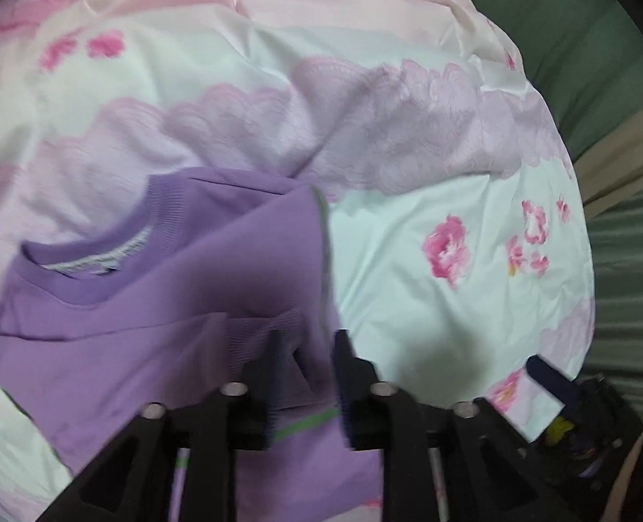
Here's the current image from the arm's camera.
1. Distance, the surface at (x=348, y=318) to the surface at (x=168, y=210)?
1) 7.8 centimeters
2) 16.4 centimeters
2
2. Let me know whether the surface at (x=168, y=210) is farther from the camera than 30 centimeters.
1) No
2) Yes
1
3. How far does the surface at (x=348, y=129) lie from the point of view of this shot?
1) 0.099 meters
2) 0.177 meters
2
